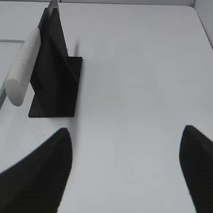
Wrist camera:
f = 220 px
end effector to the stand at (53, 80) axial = 25 cm
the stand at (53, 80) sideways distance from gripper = 12 cm to the left
